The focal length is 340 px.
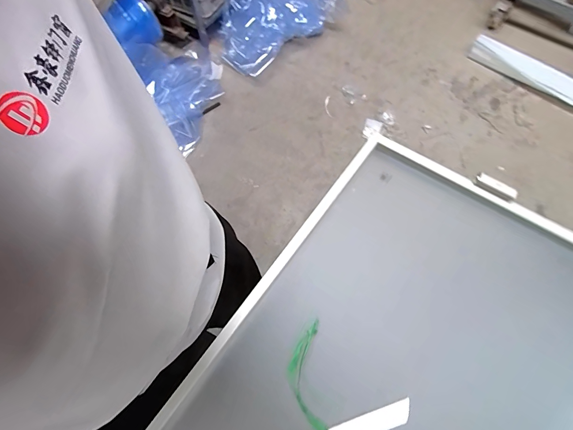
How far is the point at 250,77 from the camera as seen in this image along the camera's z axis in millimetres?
1764

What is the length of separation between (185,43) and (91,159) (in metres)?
1.875

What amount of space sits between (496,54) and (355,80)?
2.295 ft

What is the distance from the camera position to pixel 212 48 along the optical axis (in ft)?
5.966

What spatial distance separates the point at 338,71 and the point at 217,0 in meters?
0.711

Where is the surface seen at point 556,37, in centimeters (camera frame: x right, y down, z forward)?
(146.2, -95.9, 184.2)

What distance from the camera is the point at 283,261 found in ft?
1.595

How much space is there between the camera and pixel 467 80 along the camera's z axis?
1.728 meters

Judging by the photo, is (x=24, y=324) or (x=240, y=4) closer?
(x=24, y=324)

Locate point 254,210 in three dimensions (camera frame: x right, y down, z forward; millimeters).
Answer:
(-139, -18, 1483)

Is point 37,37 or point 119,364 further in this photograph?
point 119,364

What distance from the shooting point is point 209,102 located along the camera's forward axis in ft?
5.592

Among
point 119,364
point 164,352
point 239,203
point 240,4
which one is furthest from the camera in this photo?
point 240,4

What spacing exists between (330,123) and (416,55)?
1.939 ft

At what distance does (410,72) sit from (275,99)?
0.706 metres

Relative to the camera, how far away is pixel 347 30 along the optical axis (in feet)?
5.952

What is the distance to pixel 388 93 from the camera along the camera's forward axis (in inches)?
66.55

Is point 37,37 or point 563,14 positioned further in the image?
point 563,14

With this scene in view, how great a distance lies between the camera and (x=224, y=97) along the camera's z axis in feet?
5.669

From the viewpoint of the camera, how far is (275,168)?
5.045 feet

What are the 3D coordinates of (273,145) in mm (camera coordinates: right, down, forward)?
(-61, -325, 1592)

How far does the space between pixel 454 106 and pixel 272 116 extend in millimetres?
891

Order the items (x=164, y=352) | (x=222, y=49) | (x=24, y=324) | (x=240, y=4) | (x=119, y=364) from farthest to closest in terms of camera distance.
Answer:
1. (x=222, y=49)
2. (x=240, y=4)
3. (x=164, y=352)
4. (x=119, y=364)
5. (x=24, y=324)
